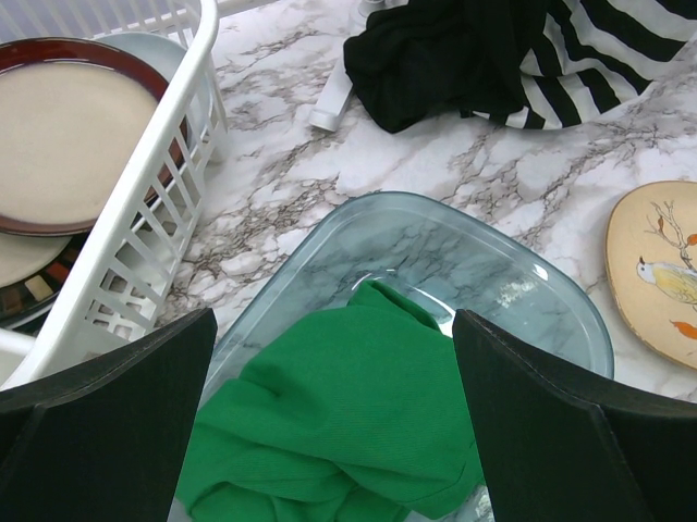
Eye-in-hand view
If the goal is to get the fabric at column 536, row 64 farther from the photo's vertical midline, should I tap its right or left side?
Left.
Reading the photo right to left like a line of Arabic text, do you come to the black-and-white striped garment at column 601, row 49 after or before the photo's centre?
Before.
